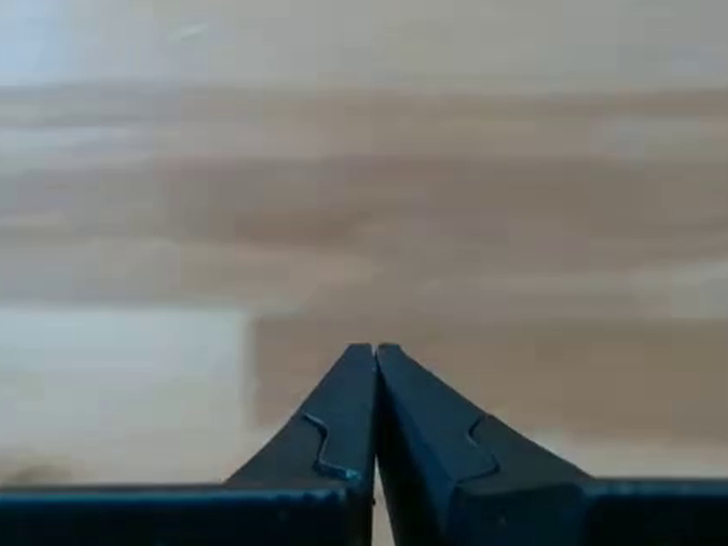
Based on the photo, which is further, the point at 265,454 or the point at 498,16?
the point at 498,16

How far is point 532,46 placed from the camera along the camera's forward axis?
11.5cm

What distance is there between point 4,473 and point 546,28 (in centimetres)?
18.3

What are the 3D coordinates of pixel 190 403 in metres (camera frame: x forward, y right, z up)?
(0.144, -0.046, -0.035)

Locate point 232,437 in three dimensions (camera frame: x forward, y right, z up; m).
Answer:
(0.147, -0.035, -0.044)

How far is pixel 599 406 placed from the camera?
139 mm

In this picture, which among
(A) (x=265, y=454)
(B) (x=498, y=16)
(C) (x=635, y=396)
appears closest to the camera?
(A) (x=265, y=454)

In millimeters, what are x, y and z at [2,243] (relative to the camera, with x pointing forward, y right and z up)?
(133, -91, 8)

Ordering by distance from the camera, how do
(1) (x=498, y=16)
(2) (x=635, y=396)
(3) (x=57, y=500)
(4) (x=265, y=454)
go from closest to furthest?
1. (3) (x=57, y=500)
2. (4) (x=265, y=454)
3. (1) (x=498, y=16)
4. (2) (x=635, y=396)

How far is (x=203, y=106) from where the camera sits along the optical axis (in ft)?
0.40

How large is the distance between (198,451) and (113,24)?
0.355ft

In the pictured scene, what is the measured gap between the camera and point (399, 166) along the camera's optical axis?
0.12m

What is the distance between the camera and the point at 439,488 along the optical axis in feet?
0.22

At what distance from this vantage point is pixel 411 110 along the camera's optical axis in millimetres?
120

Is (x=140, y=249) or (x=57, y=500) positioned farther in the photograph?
(x=140, y=249)

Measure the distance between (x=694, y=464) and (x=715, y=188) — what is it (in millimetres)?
69

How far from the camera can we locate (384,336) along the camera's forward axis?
136 mm

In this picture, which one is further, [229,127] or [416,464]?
[229,127]

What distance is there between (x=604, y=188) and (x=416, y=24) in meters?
0.05

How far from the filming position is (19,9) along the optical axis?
11.6 centimetres

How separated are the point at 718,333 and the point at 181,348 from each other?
12.9cm

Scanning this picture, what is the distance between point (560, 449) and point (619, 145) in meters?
0.07

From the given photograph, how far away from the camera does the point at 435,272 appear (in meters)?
0.13
